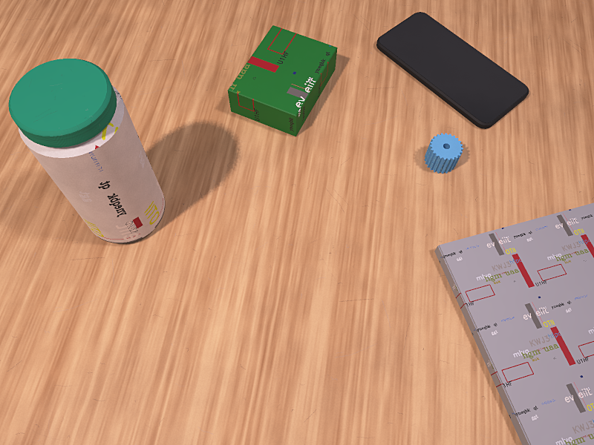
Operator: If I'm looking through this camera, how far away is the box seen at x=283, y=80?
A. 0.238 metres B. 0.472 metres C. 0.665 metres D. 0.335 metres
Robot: B. 0.472 metres
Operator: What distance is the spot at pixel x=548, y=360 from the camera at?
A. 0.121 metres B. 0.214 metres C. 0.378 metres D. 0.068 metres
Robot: C. 0.378 metres
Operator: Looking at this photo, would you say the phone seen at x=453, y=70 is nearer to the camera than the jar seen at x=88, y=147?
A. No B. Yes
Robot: A. No
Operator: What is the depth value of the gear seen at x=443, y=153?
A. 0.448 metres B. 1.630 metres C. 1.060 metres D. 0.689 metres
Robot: A. 0.448 metres
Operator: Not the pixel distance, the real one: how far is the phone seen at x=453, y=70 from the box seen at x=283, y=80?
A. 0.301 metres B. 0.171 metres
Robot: B. 0.171 metres
